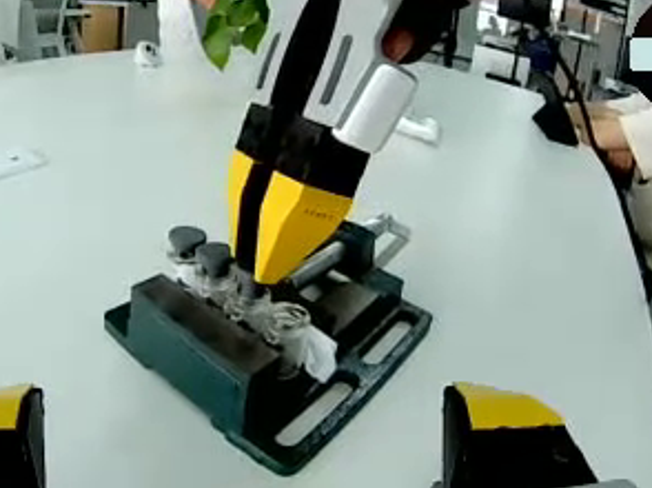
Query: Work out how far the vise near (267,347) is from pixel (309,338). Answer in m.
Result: 0.019 m.
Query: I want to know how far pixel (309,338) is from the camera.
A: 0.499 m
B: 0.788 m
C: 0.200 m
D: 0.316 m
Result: C
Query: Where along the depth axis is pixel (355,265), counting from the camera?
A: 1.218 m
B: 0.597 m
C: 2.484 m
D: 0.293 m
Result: D
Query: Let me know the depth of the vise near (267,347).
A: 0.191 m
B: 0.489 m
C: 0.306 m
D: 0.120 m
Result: A
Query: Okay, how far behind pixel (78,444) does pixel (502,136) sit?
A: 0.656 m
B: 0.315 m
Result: A
